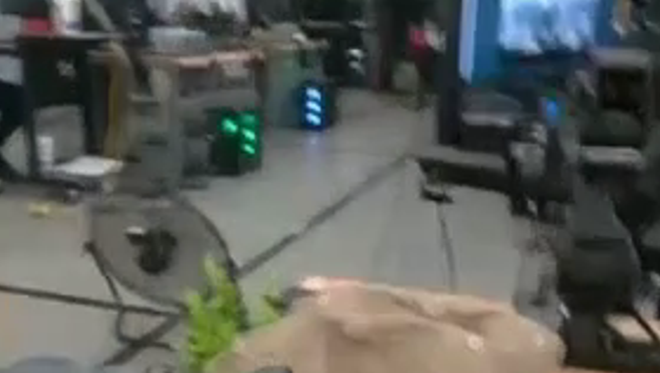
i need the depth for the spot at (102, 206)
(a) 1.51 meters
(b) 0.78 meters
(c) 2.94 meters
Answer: (c)
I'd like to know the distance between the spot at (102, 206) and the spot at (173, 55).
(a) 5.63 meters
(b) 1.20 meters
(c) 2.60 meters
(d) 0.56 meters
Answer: (c)
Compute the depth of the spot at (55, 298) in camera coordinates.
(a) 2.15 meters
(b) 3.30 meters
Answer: (b)
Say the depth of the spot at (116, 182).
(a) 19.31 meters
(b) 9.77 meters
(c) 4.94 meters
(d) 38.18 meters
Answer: (c)
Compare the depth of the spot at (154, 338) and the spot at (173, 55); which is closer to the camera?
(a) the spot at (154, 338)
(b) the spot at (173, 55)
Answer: (a)
